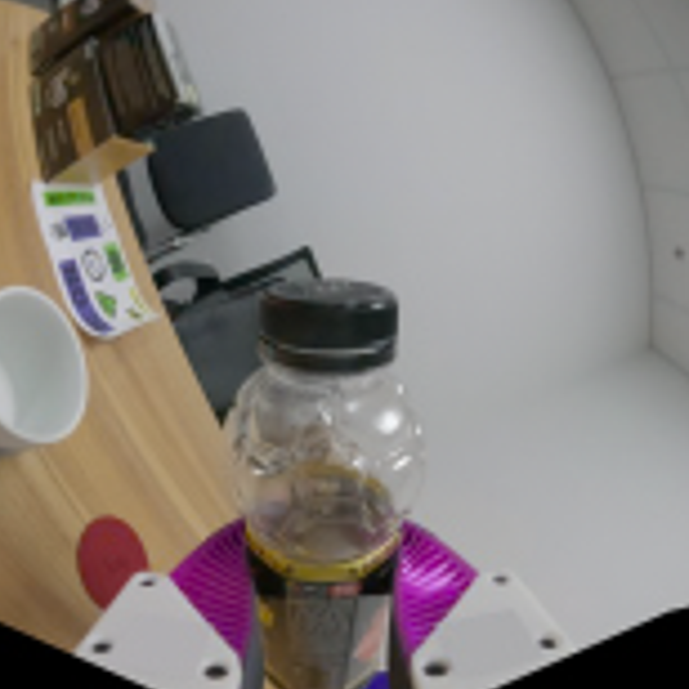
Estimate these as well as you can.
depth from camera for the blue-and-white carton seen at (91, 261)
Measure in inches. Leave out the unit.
13.9
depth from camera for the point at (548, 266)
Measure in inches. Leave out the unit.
63.6
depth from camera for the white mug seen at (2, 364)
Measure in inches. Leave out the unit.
7.3
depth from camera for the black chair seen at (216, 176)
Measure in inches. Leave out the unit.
46.5
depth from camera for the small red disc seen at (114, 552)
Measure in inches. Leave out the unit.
10.1
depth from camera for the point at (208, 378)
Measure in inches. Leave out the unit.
42.2
